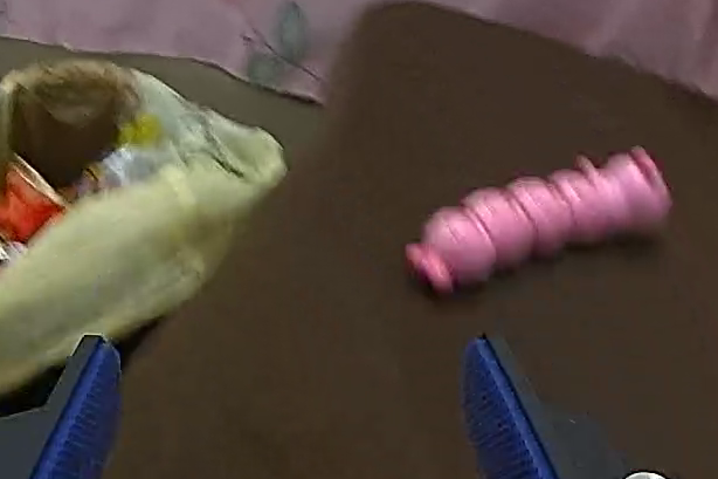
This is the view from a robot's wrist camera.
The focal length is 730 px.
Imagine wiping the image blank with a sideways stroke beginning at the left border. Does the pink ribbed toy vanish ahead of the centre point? no
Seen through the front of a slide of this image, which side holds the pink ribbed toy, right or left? right
